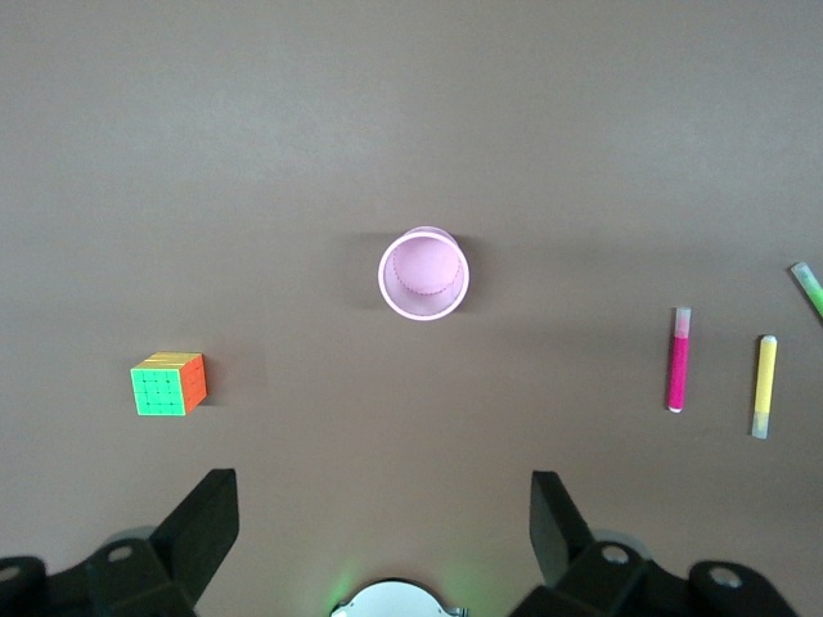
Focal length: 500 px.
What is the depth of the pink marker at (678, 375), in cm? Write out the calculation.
Physical size ≈ 12.9 cm
Opposite edges: (675, 412), (684, 308)
Apparent size = √((684 - 675)² + (412 - 308)²) = 104 px
Depth = focal length × physical size / apparent size = 500 × 12.9 / 104 = 62.0 cm
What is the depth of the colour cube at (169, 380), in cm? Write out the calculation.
Physical size ≈ 7.8 cm
Opposite edges: (169, 352), (169, 414)
Apparent size = 414 - 352 = 62 px
Depth = focal length × physical size / apparent size = 500 × 7.8 / 62 = 62.9 cm
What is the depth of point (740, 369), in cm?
60.4
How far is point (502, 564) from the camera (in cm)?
69.0
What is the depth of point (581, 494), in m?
0.656
